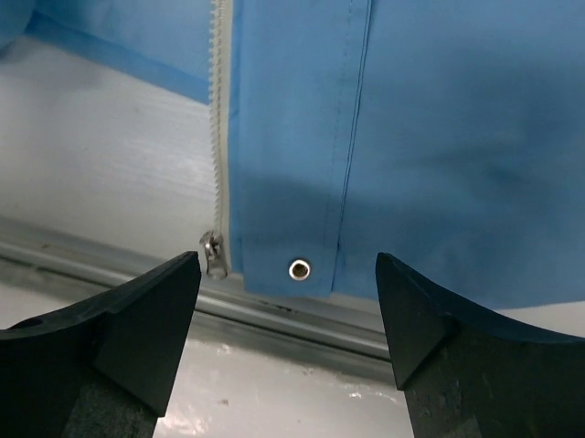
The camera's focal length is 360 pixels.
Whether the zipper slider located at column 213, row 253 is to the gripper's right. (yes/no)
No
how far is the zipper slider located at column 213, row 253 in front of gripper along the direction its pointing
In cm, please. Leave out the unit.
2.1
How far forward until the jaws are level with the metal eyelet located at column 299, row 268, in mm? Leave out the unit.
10
